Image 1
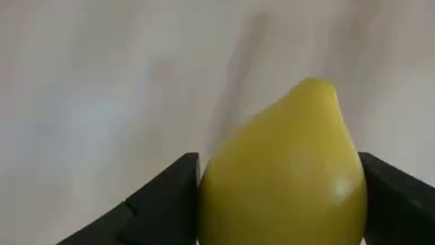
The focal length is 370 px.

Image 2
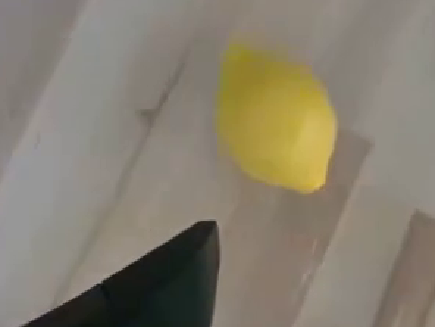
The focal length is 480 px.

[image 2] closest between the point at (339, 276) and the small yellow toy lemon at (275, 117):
The small yellow toy lemon at (275, 117).
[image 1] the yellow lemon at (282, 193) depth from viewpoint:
8.4 centimeters.
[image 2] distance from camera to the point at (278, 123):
17.2 centimeters.
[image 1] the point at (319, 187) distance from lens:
8.4 centimeters.
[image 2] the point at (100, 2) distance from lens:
20.7 centimeters.
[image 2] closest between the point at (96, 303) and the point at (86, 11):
The point at (96, 303).
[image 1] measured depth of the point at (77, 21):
16.7 centimeters.
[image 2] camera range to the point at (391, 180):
20.1 centimeters.
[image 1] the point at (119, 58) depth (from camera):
17.1 centimeters.
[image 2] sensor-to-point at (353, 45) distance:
20.3 centimeters.
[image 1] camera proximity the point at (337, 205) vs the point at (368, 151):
The point at (337, 205).
